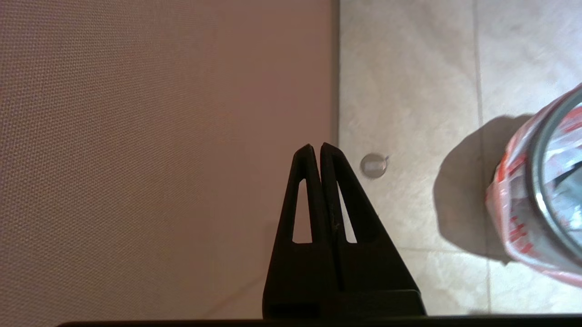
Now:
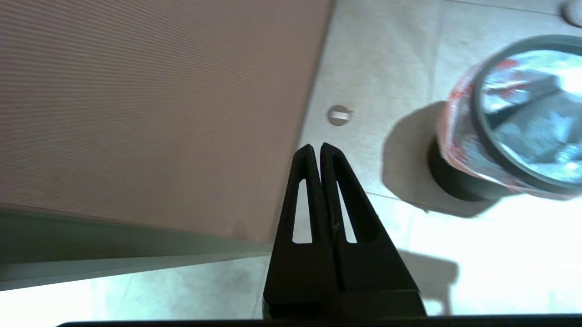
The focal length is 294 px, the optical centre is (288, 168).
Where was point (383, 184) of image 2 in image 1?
[442, 237]
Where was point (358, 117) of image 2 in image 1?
[397, 163]
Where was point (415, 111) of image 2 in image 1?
[465, 139]
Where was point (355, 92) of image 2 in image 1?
[387, 133]
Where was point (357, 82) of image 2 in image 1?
[386, 120]
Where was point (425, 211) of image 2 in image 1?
[503, 264]
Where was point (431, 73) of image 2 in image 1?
[476, 83]
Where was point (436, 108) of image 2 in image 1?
[494, 127]
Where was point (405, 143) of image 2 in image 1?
[460, 183]
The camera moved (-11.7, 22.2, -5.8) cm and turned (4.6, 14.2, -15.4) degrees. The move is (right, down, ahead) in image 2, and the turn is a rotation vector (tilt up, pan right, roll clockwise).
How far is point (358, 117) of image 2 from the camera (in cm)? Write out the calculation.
Same point in image 1: (397, 163)
Lens distortion: small
Without the rotation = (397, 163) rotated by (-4.6, -14.2, 15.4) degrees = (315, 204)
Shift in y = 204 - 117 = 87 px
Pixels from centre = 204 - 168 = 36 px
Depth = (focal length * move down - pixels from centre * move ahead) / shift = (294 * 22.2 - 36 * (-5.8)) / 87 = (6526.8 - (-208.8)) / 87 = 6735.6 / 87 = 77.4 cm
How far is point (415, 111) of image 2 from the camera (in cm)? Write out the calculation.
Same point in image 1: (465, 139)
Lens distortion: small
Without the rotation = (465, 139) rotated by (-4.6, -14.2, 15.4) degrees = (376, 198)
Shift in y = 198 - 111 = 87 px
Pixels from centre = 198 - 168 = 30 px
Depth = (focal length * move down - pixels from centre * move ahead) / shift = (294 * 22.2 - 30 * (-5.8)) / 87 = (6526.8 - (-174)) / 87 = 6700.8 / 87 = 77.0 cm
